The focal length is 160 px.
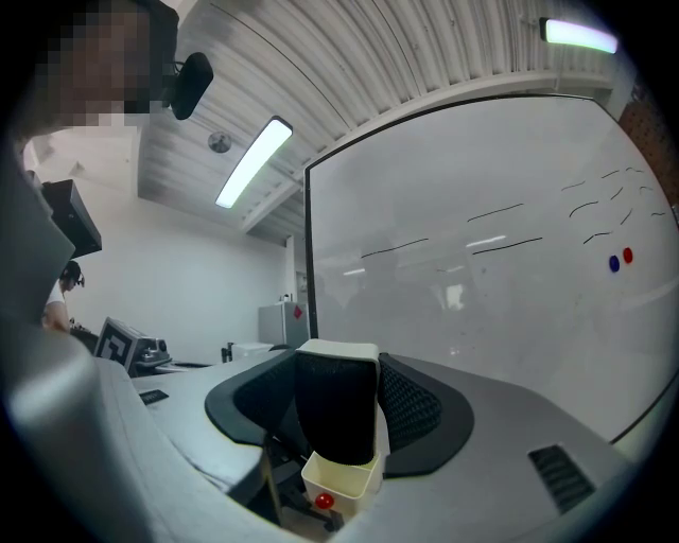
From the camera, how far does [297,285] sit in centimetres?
301.4

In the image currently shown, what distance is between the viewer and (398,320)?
0.26 m

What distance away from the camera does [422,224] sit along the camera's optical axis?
27.2 cm

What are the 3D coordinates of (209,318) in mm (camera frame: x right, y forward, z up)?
(-1843, 1852, -680)

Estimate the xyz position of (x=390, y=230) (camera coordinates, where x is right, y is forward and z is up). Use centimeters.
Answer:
(10.0, 30.1, 7.9)

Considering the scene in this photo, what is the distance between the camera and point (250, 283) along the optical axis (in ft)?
8.24

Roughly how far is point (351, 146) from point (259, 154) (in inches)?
46.08

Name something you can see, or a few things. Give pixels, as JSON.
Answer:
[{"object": "eraser", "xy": [335, 424]}]

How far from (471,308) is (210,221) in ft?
10.41

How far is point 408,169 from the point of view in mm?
307

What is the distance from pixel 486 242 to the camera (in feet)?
0.69

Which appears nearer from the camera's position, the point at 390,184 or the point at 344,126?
the point at 390,184

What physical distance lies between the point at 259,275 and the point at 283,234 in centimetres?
106.7

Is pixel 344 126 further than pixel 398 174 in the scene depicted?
Yes

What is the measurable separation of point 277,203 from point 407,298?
2.30m

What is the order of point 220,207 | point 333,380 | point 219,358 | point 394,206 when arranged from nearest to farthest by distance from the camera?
point 333,380
point 394,206
point 219,358
point 220,207

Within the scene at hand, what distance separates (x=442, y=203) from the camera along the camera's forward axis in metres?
0.26

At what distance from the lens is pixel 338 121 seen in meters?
1.29
